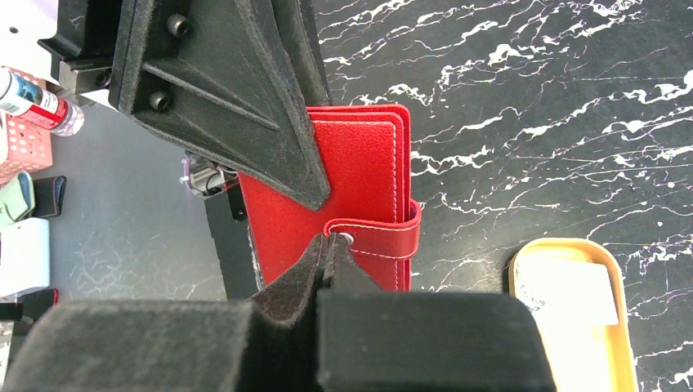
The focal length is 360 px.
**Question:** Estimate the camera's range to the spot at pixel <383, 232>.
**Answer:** 14.1 cm.

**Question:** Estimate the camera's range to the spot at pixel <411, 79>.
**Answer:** 51.7 cm.

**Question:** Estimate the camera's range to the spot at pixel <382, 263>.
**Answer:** 15.0 cm.

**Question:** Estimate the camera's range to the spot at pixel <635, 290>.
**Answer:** 38.4 cm.

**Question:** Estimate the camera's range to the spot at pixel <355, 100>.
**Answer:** 53.0 cm.

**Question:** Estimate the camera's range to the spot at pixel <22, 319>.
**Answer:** 58.0 cm.

